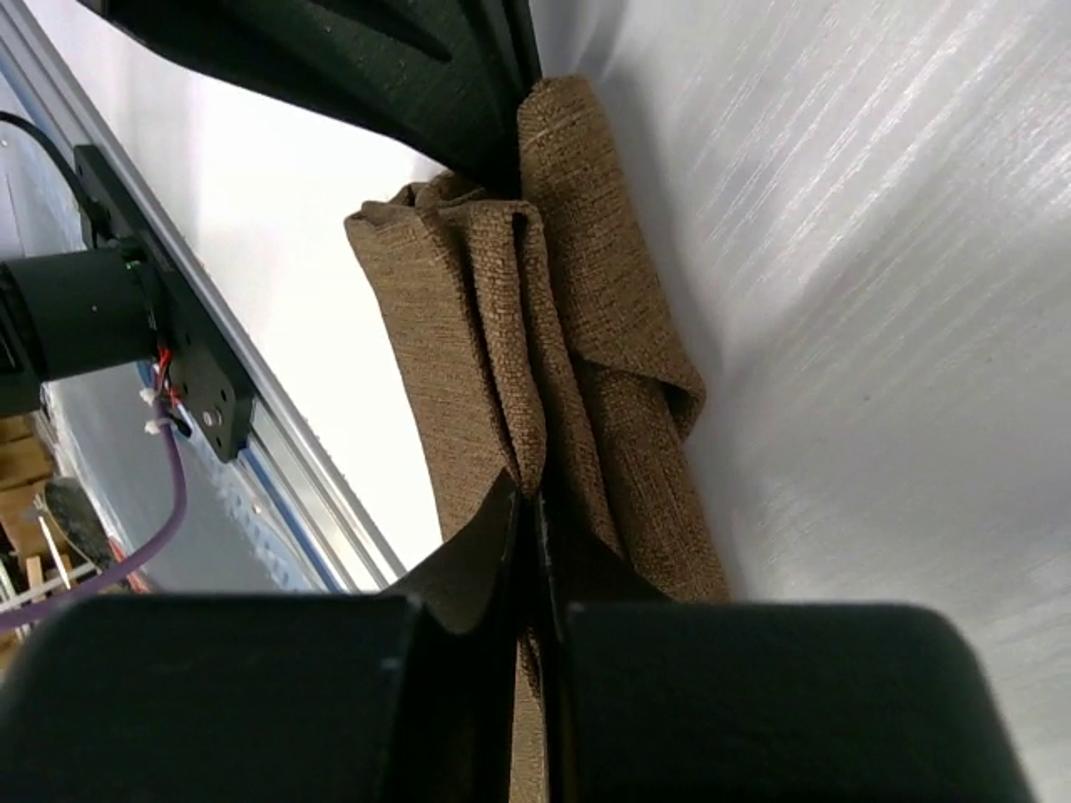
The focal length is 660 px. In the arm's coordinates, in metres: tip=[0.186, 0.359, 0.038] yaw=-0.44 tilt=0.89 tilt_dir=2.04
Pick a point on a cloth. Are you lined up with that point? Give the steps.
Cloth: pixel (541, 355)
Going straight down, the gripper lands at: (595, 446)
Gap right in the picture: about 0.009 m, ignoring height (the point only appears left of the landing spot because of the viewpoint)
Gap up in the picture: about 0.033 m
Picture right, in the arm's axes = (cos(yaw), sin(yaw)) = (cos(-0.44), sin(-0.44)) = (0.905, -0.426)
Picture up, in the arm's axes = (-sin(yaw), cos(yaw)) = (0.426, 0.905)
Move = gap right * picture right + gap up * picture up = 0.009 * (0.905, -0.426) + 0.033 * (0.426, 0.905) = (0.022, 0.026) m
New position = tip + move = (0.186, 0.359) + (0.022, 0.026) = (0.208, 0.385) m
Distance to move = sqrt(0.022^2 + 0.026^2) = 0.034 m
Lined up (within 0.02 m)? 0.034 >= 0.02, so no
